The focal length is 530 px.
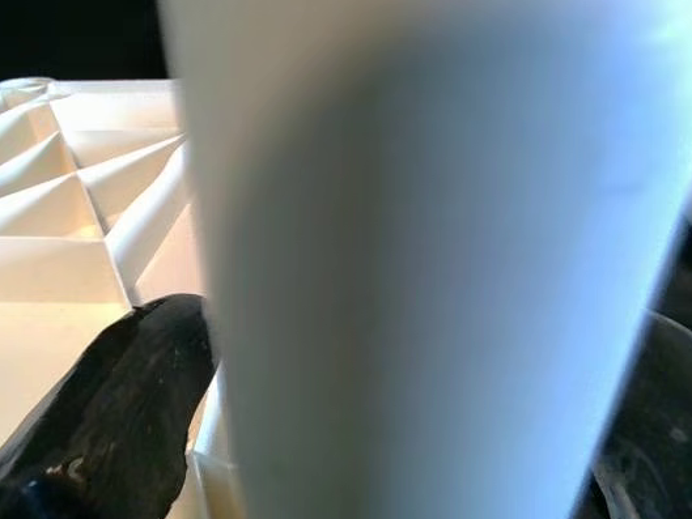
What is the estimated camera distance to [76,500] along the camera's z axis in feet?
0.184

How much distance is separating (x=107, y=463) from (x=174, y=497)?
18 millimetres

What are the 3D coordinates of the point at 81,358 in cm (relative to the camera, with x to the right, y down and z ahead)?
(-3.9, 1.4, 7.6)

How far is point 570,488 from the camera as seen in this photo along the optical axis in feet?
0.241

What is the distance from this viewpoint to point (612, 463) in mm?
70

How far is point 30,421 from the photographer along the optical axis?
6.4 centimetres

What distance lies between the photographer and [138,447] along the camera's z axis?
65 millimetres

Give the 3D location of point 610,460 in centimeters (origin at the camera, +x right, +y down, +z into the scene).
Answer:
(3.5, 2.6, 7.0)

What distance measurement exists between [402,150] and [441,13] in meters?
0.015

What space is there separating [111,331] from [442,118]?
0.056 metres

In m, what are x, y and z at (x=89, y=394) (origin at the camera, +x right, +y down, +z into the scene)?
(-0.030, 0.016, 0.061)

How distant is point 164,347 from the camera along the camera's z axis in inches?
2.89

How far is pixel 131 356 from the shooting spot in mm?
68

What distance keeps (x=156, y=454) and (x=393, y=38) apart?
58 millimetres

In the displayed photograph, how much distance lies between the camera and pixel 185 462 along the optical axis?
7.8 cm

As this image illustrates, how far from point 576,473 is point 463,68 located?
5.5 centimetres

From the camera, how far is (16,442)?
2.47 inches
